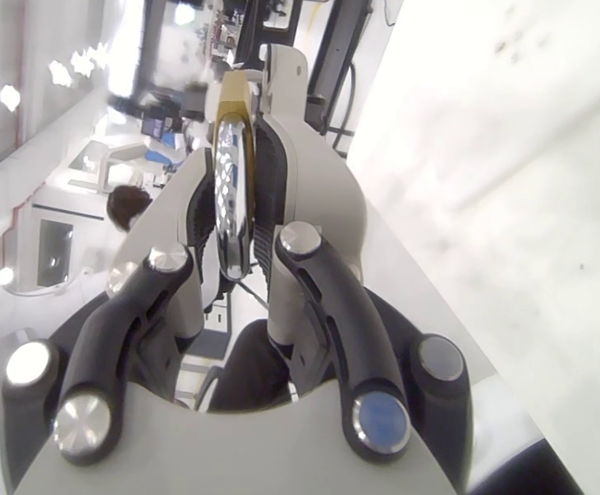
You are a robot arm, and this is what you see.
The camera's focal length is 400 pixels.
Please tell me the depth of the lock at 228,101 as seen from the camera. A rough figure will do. 4 inches.
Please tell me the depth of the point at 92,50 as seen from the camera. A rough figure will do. 207 inches.
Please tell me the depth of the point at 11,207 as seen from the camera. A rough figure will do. 175 inches.
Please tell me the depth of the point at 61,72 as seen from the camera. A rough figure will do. 197 inches.
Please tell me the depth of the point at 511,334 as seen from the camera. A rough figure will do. 12 inches.
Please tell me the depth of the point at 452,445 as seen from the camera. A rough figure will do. 3 inches.
